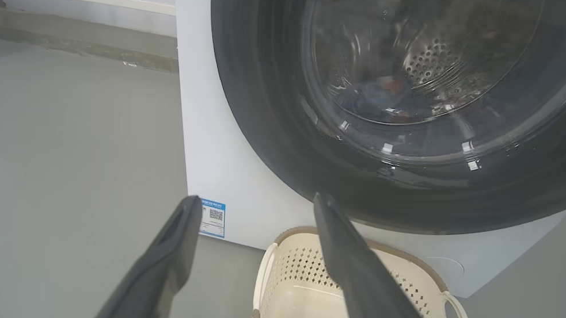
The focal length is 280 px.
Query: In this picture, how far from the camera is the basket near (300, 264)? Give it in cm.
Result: 52.8 centimeters.
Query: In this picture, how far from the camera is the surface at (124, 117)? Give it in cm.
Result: 87.9 centimeters.
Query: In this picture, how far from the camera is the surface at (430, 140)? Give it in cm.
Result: 39.2 centimeters.
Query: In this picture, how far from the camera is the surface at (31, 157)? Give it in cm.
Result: 69.0 centimeters.
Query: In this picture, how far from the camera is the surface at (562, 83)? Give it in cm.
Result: 29.9 centimeters.
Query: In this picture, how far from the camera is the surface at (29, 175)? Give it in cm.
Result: 64.8 centimeters.
